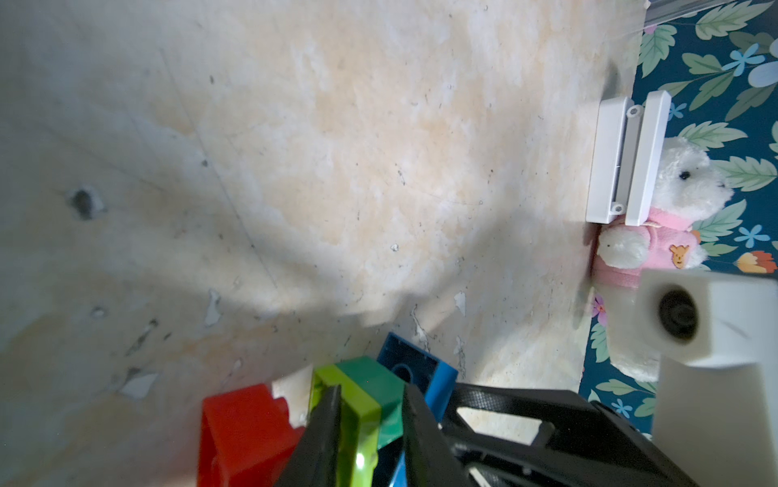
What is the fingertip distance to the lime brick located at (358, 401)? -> About 6 mm.
